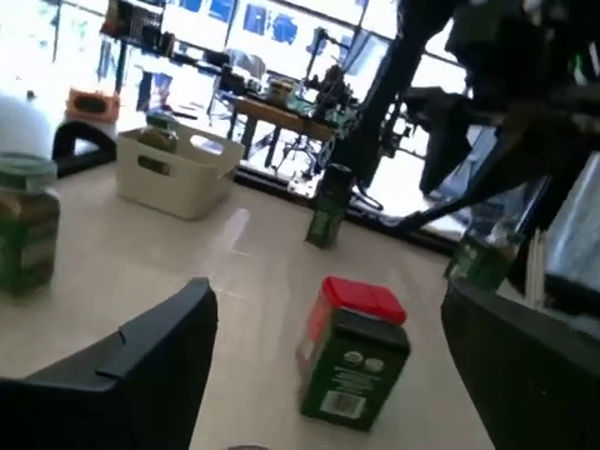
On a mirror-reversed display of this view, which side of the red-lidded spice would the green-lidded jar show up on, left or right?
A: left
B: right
B

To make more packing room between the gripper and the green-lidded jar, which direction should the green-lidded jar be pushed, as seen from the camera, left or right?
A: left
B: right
A

